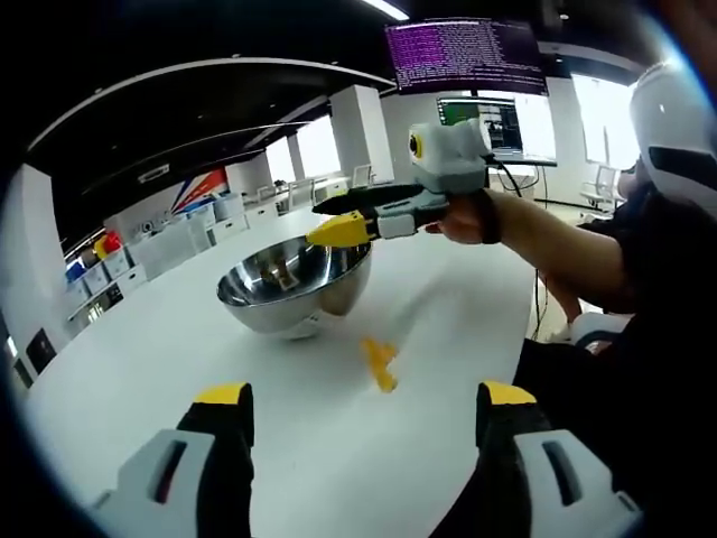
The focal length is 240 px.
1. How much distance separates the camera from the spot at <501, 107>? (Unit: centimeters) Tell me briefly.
From the viewpoint of this photo, the spot at <501, 107> is 63.3 centimeters away.
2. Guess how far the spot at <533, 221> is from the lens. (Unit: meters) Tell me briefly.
The camera is separated from the spot at <533, 221> by 0.219 meters.
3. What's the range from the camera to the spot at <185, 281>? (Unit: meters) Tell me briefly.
The spot at <185, 281> is at a depth of 0.597 meters.
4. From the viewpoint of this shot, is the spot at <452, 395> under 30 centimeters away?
yes
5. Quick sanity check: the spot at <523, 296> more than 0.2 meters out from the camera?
yes
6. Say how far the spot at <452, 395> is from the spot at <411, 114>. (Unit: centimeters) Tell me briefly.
Taking depth into account, the spot at <452, 395> and the spot at <411, 114> are 491.7 centimeters apart.
